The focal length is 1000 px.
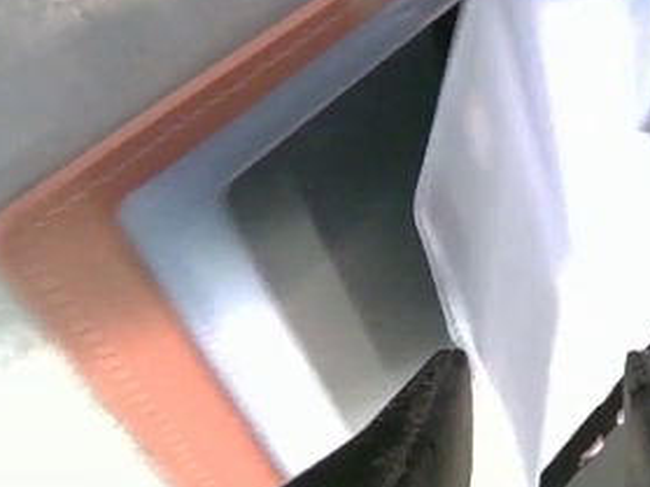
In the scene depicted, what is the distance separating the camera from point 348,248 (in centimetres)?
17.6

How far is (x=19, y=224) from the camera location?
0.442 feet

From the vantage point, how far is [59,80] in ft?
0.425

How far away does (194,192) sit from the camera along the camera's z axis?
0.149 m

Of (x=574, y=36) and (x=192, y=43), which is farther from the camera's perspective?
(x=574, y=36)

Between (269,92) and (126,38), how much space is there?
0.94 inches

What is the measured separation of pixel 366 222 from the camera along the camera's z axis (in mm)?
177

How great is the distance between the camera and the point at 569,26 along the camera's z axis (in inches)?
7.56

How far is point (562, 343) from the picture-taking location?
0.823ft

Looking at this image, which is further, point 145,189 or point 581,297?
point 581,297

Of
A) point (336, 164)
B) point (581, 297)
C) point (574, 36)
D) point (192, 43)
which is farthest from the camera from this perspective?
point (581, 297)

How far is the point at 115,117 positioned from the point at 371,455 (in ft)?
0.194

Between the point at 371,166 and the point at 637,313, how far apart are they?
134mm

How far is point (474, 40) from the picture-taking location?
166mm

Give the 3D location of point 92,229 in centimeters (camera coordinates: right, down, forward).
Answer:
(-2.9, -0.2, 14.2)

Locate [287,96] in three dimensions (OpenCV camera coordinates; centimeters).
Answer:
(-0.5, -2.2, 15.3)

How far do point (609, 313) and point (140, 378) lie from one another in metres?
0.145

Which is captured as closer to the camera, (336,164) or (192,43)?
(192,43)

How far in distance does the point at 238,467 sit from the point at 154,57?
0.261 ft

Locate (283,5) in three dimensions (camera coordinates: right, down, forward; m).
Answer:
(-0.005, -0.033, 0.145)

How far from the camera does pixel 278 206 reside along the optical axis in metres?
0.161

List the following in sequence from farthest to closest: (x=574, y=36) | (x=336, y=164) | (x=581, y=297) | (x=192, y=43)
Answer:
(x=581, y=297)
(x=574, y=36)
(x=336, y=164)
(x=192, y=43)

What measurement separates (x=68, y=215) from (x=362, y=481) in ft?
0.202
